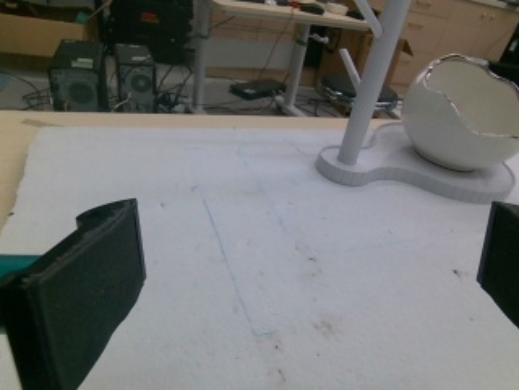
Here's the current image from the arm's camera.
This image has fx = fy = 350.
> Before I pick it up, is the white bowl seen at 472,106 wider than 0.051 m?
yes
> please estimate depth for the white bowl seen at 472,106
No need to be exact. Tell me briefly.
Measured from the camera, the white bowl seen at 472,106 is 0.42 m away.
